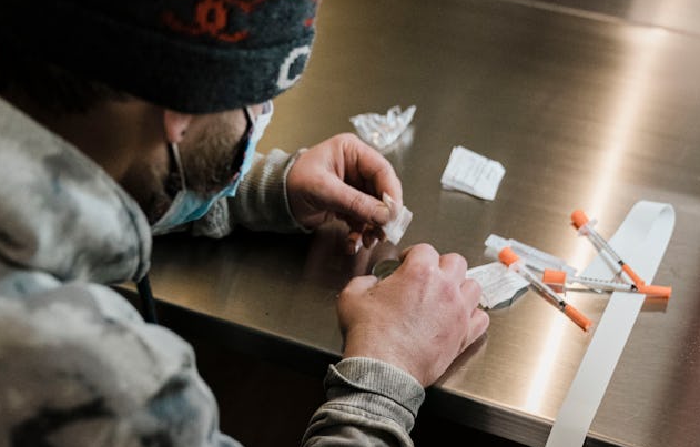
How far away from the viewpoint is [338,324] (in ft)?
2.97

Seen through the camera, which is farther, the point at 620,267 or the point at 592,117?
the point at 592,117

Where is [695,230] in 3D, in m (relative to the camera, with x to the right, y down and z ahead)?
(0.45, 0.01, 1.06)

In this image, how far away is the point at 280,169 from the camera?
105cm

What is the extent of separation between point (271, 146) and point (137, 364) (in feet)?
2.05

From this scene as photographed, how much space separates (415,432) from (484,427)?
696mm

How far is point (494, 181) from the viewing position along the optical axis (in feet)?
3.59

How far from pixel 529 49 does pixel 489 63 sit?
92 millimetres

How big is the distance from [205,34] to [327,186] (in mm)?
412

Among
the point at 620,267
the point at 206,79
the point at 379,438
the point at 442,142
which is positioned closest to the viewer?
the point at 206,79

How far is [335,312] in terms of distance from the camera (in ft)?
3.02

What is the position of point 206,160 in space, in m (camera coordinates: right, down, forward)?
(-0.14, -0.06, 0.77)

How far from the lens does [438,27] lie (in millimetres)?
1436

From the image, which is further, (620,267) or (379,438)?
(620,267)

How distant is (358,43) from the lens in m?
1.37

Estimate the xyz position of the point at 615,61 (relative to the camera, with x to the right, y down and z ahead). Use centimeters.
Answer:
(45, -27, 138)

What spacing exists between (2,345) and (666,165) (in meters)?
0.94

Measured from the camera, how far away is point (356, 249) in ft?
3.30

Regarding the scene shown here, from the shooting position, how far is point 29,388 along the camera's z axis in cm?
53

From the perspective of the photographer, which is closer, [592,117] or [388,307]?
[388,307]

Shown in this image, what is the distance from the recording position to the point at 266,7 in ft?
2.05

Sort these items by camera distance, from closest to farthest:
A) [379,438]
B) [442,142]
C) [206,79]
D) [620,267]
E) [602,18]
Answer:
[206,79]
[379,438]
[620,267]
[442,142]
[602,18]

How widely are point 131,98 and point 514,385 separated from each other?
1.58ft
